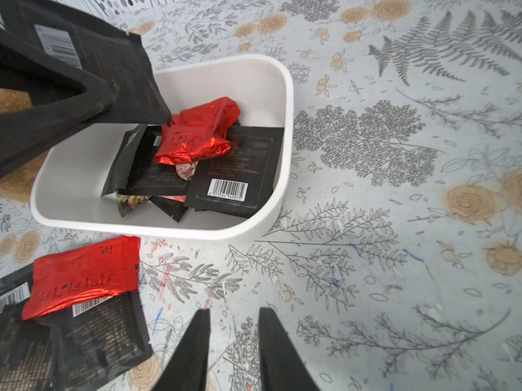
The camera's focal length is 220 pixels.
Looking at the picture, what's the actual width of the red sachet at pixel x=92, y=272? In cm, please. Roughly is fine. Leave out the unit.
5
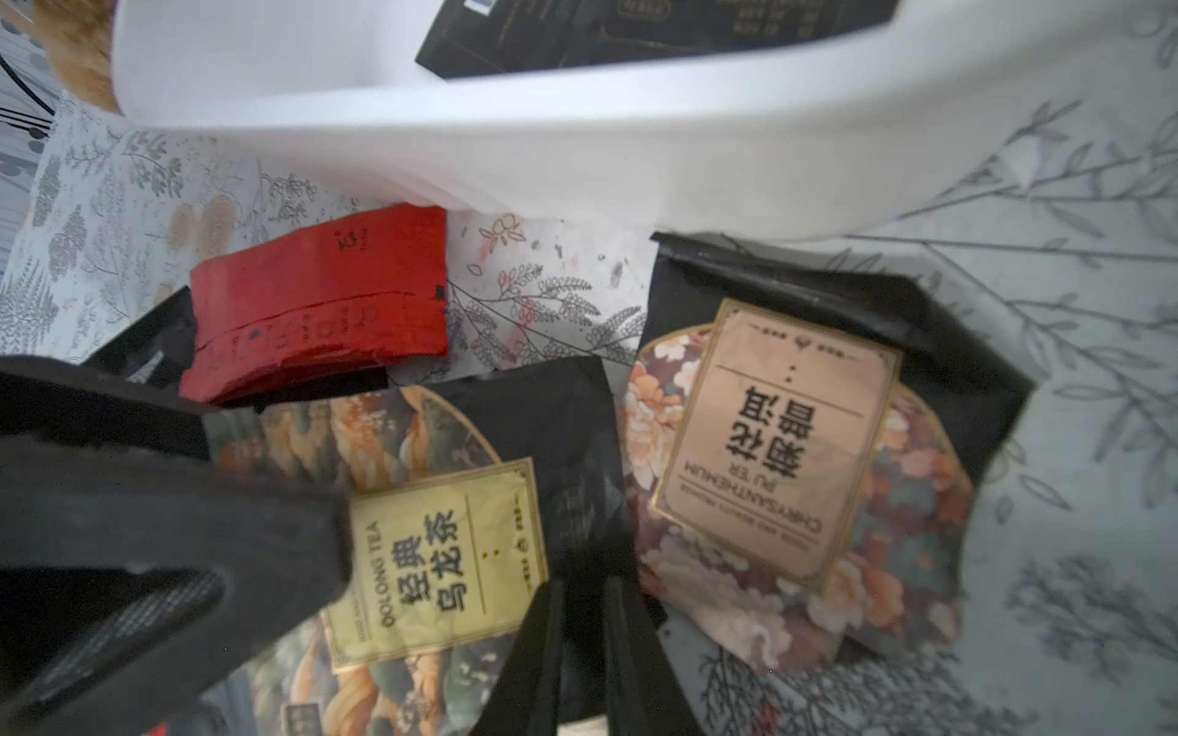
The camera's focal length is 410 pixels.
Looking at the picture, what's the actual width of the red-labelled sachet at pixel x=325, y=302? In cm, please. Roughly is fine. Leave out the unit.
5
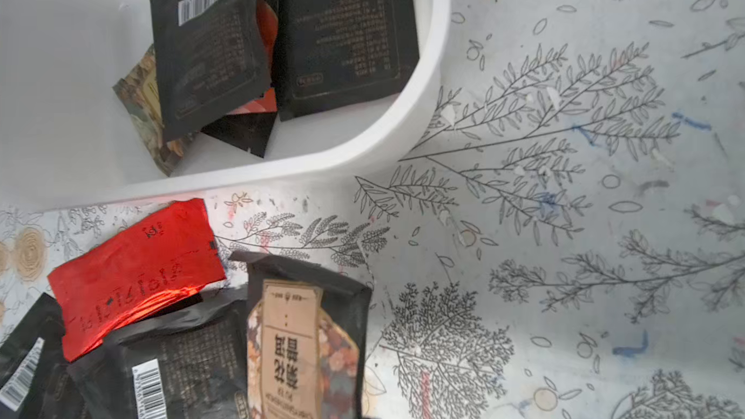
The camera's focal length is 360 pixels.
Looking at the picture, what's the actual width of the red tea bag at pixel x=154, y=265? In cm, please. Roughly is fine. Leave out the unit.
5
